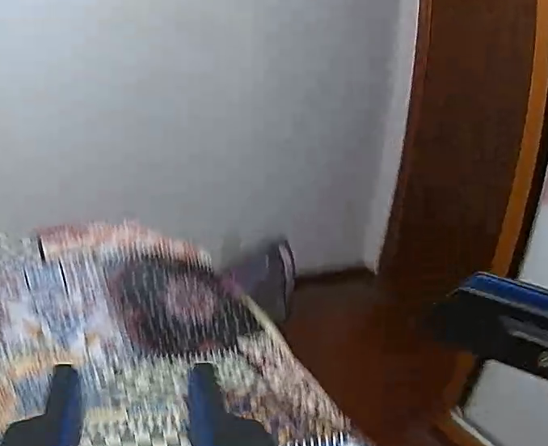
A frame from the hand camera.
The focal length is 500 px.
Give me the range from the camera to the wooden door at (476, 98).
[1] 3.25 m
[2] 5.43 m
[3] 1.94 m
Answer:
3
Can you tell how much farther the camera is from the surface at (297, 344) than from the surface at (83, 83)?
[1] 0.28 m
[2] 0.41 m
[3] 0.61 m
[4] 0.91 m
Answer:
2
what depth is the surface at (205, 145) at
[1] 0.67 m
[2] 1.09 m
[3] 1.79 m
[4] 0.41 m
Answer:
3
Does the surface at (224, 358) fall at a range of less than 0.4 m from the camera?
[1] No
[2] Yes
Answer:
1
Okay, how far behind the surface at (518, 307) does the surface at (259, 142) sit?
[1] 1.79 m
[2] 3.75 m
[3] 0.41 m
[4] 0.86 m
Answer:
1
